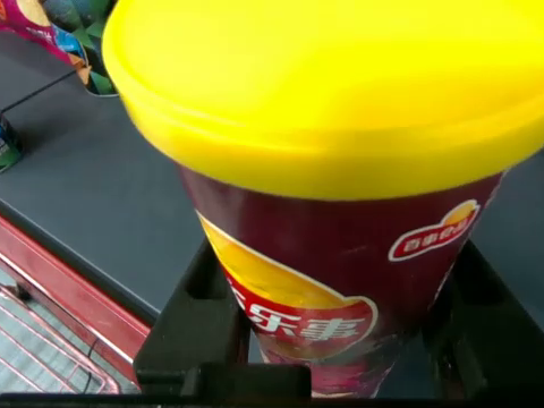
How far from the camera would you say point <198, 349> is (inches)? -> 2.9 in
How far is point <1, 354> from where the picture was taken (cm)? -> 118.9 cm
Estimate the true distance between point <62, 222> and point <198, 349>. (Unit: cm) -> 27.0 cm
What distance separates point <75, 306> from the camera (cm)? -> 28.7 cm
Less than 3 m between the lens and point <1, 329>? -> yes
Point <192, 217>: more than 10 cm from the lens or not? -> yes
